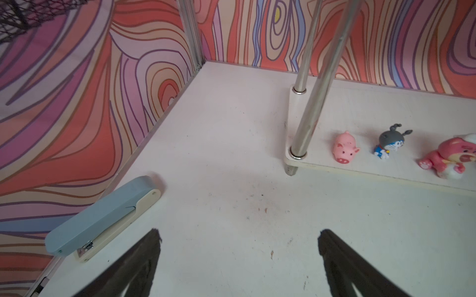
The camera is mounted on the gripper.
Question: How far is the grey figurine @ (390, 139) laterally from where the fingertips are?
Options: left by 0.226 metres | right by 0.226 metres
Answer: right by 0.226 metres

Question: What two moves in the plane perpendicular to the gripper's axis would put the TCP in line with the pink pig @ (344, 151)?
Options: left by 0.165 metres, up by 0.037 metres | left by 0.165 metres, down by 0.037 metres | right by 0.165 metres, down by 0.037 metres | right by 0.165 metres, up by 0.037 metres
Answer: right by 0.165 metres, down by 0.037 metres

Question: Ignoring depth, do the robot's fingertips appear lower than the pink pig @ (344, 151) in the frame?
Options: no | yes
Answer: yes

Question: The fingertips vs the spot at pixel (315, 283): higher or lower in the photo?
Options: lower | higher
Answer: higher

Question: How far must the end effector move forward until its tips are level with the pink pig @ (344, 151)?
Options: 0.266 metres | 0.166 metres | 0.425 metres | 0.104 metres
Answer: 0.166 metres

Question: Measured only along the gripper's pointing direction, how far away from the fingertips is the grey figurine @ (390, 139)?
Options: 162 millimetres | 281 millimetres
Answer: 162 millimetres

